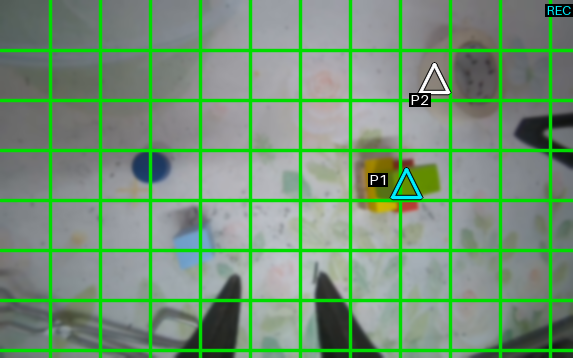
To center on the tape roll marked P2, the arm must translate right.
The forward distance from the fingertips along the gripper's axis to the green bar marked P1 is 4.8 inches.
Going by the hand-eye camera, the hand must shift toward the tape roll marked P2 up.
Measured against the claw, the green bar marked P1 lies right.
